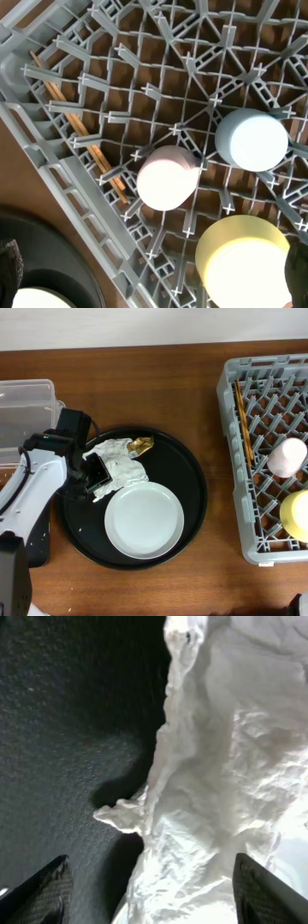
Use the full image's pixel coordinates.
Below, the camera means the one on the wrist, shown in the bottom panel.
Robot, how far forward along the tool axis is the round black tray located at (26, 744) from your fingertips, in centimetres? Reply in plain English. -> The remaining forward travel before the fingers are even with the round black tray located at (26, 744) is 5.0 cm.
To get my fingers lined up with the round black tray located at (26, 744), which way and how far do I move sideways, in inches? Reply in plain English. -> The lateral move that lines the hand up with the round black tray located at (26, 744) is 2.3 in left.
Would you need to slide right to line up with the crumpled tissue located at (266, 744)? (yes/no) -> Yes.
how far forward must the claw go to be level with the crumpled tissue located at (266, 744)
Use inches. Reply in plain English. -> In the pointing direction, the distance still to close between the jaws and the crumpled tissue located at (266, 744) is 0.4 in.
